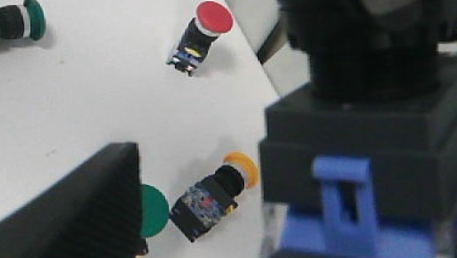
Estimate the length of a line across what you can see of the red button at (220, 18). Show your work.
Actual span ≈ 3.8 cm
Edges: (196, 11), (233, 23)
Span in the image = √((233 - 196)² + (23 - 11)²) = 39 px
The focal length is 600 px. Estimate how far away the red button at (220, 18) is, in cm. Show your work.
Depth = focal length × actual span / span in the image = 600 × 3.8 / 39 = 58.5 cm
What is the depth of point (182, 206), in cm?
49.6
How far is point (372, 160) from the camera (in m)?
0.084
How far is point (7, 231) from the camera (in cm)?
8.0
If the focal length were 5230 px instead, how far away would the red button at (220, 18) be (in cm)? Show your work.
Depth = focal length × actual span / span in the image = 5230 × 3.8 / 39 = 509.6 cm
